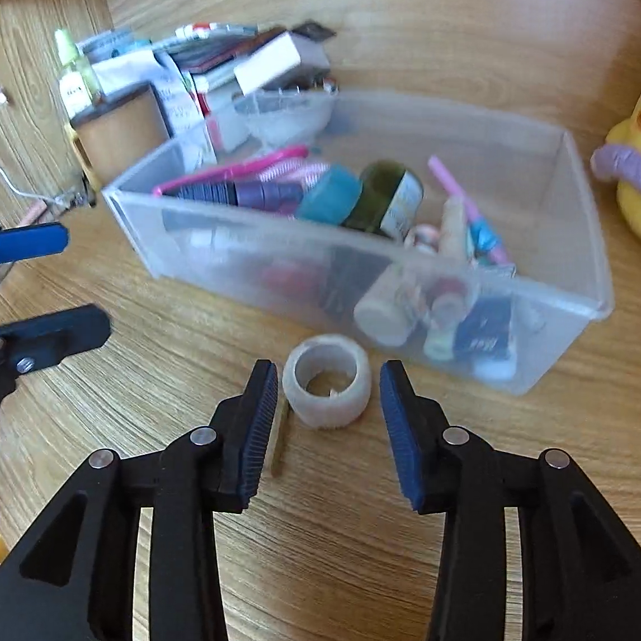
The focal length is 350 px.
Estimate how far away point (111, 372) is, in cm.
18.1
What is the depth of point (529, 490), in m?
0.061
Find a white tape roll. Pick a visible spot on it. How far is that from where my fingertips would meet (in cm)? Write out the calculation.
Where the fingertips would meet: at (329, 381), depth ~ 12.9 cm
White tape roll: at (327, 353), depth ~ 15.6 cm
Ahead = object depth - fingertip depth = 15.6 - 12.9 = 2.7 cm
Right of the fingertips ~ -0.1 cm
Down from the fingertips ~ -0.6 cm
Distance = sqrt(ahead**2 + right**2 + down**2) = sqrt(2.7**2 + (-0.1)**2 + (-0.6)**2) = 2.8 cm
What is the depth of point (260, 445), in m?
0.087
